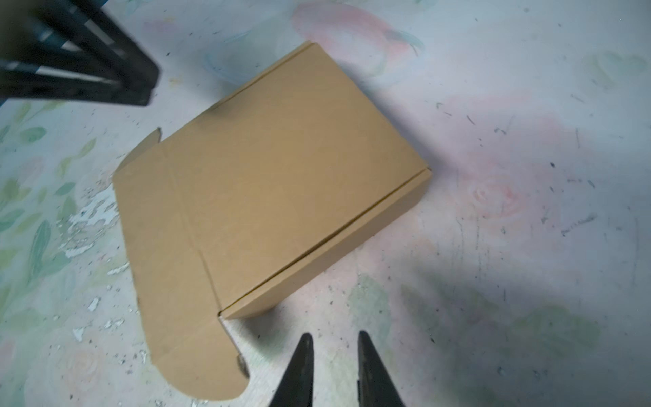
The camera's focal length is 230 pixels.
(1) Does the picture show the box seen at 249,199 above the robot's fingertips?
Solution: yes
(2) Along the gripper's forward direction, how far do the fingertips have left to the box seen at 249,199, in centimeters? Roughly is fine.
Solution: 8 centimeters
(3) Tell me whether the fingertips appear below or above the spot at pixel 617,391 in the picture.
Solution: above
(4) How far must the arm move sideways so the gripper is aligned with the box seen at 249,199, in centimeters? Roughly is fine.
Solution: 5 centimeters to the left
